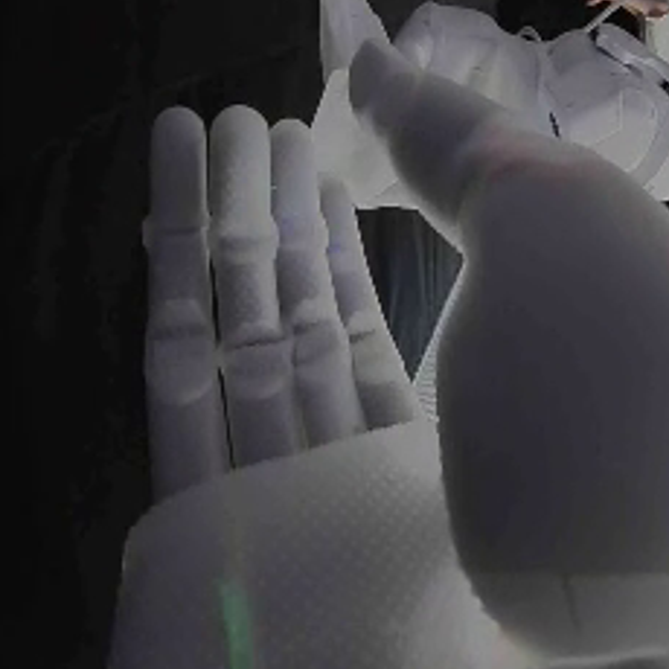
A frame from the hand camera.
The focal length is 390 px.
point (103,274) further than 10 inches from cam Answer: yep
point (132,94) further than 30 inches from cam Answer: nope
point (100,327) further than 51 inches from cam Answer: nope
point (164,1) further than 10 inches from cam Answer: yep
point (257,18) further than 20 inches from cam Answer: yep
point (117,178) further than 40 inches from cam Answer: nope
